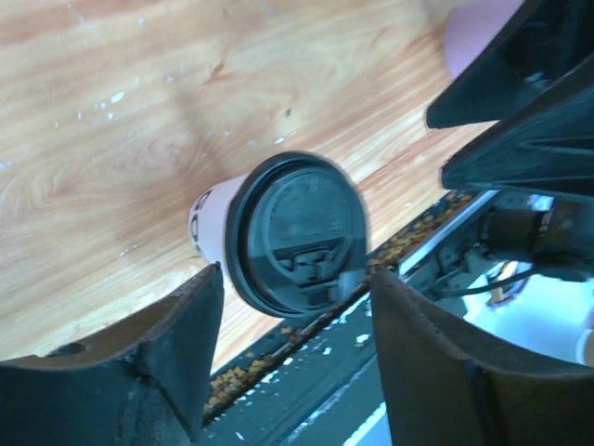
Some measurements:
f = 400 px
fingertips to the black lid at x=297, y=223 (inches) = 2.3
